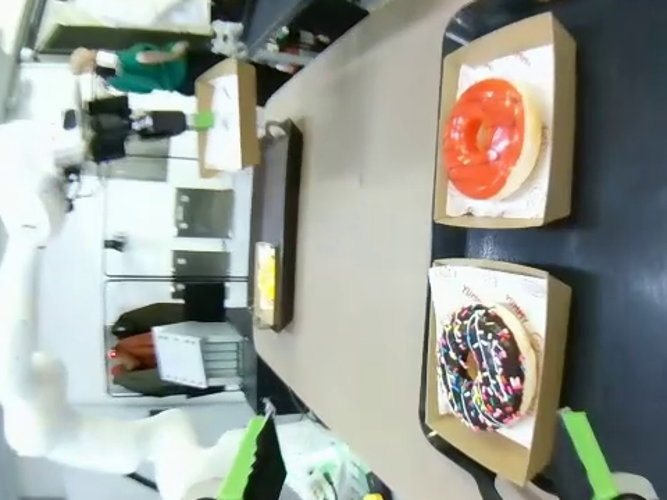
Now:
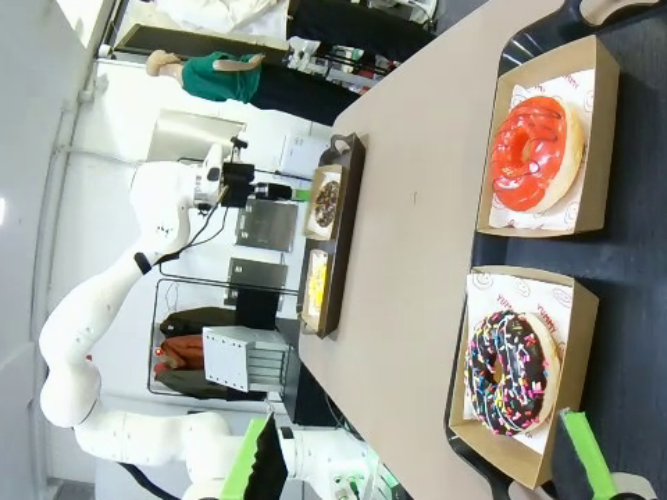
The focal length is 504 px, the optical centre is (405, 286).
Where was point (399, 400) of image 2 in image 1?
[366, 393]
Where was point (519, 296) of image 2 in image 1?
[485, 287]
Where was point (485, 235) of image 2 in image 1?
[444, 226]
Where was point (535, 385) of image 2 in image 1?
[514, 381]
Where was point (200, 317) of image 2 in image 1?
[149, 314]
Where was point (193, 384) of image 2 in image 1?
[151, 383]
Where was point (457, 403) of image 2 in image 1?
[432, 399]
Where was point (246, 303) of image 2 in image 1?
[195, 298]
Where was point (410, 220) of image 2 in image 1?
[358, 207]
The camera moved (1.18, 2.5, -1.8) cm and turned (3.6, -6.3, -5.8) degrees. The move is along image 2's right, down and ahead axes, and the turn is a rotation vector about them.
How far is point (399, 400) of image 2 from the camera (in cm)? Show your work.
In image 1: (366, 393)
Lens distortion: small
Corrected for the turn = (366, 393) rotated by (-3.6, 6.3, 5.8) degrees = (409, 424)
Disparity in y = 424 - 400 = 24 px
Pixels from centre = 424 - 286 = 138 px
Depth = (focal length · move down - pixels from centre · move ahead) / disparity = (504 · 2.5 - 138 · (-1.8)) / 24 = (1260 - (-248.4)) / 24 = 1508.4 / 24 = 62.9 cm
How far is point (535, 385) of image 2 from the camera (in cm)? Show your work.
In image 1: (514, 381)
Lens distortion: small
Corrected for the turn = (514, 381) rotated by (-3.6, 6.3, 5.8) degrees = (563, 432)
Disparity in y = 432 - 385 = 47 px
Pixels from centre = 432 - 286 = 146 px
Depth = (focal length · move down - pixels from centre · move ahead) / disparity = (504 · 2.5 - 146 · (-1.8)) / 47 = (1260 - (-262.8)) / 47 = 1522.8 / 47 = 32.4 cm
